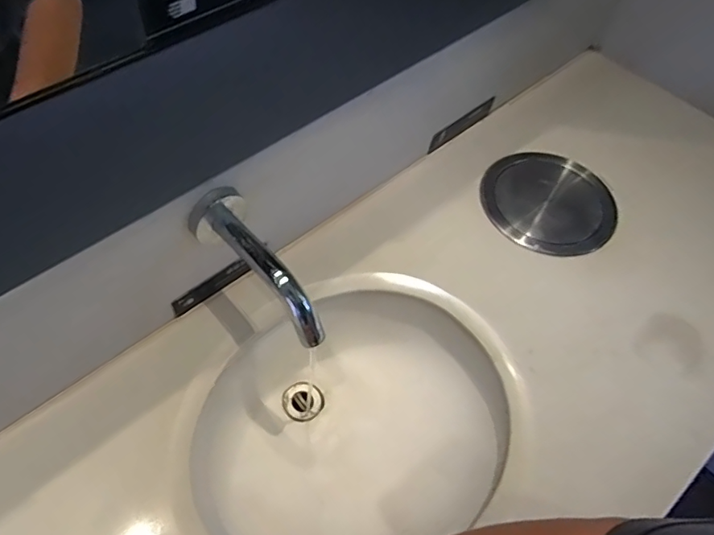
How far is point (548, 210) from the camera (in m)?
0.753
